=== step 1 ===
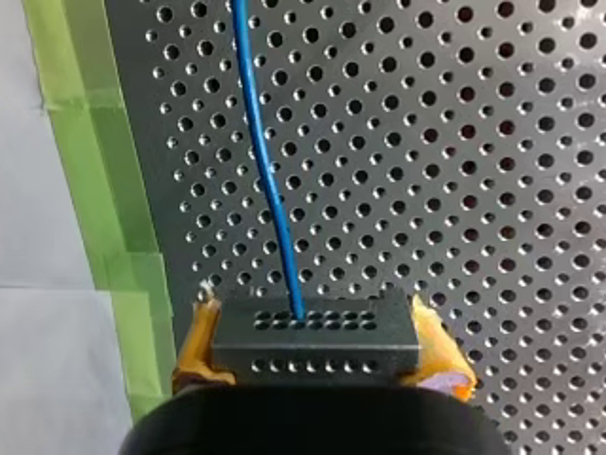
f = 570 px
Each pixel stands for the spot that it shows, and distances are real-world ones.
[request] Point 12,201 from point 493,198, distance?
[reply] 0.300 meters
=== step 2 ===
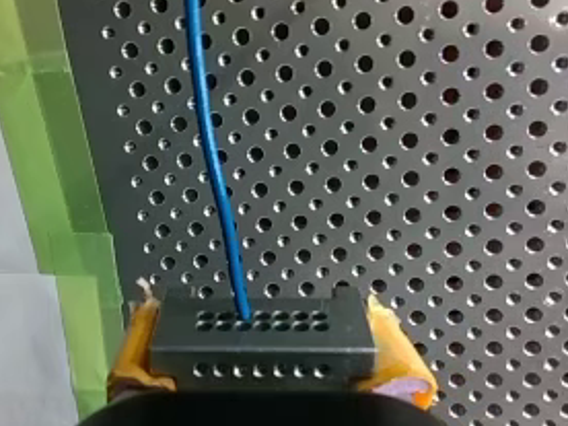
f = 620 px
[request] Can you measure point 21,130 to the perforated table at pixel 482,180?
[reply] 0.252 meters
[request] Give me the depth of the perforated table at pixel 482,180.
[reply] 0.322 meters
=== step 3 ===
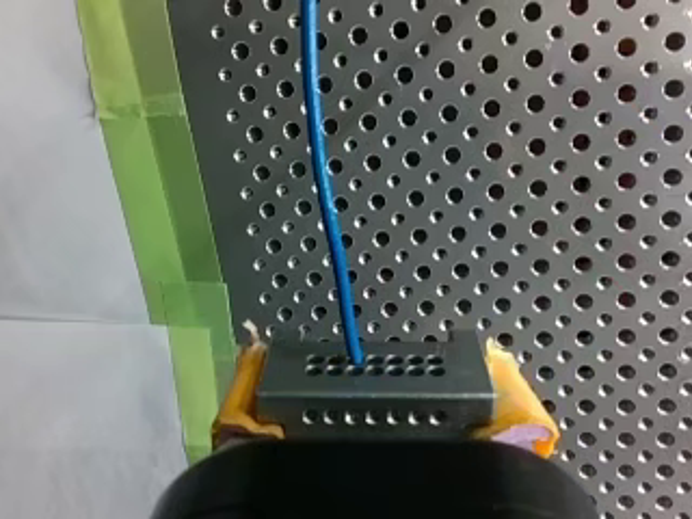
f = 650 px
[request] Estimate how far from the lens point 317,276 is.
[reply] 0.360 meters
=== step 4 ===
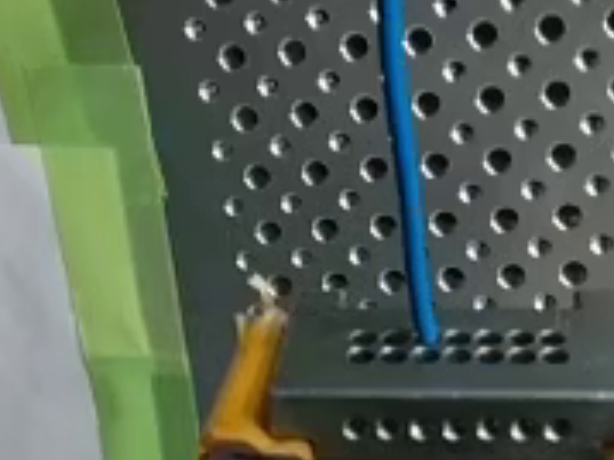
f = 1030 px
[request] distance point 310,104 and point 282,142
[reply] 0.016 meters
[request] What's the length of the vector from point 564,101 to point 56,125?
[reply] 0.168 meters
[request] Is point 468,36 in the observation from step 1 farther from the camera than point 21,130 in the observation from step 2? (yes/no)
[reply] no
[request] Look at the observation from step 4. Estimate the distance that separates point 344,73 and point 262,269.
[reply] 0.076 meters
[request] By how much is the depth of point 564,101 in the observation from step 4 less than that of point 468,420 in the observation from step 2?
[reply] 0.060 meters
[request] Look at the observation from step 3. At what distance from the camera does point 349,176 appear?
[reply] 0.335 meters
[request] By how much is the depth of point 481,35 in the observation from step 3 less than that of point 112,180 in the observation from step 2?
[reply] 0.047 meters
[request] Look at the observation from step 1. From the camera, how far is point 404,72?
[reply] 0.310 meters
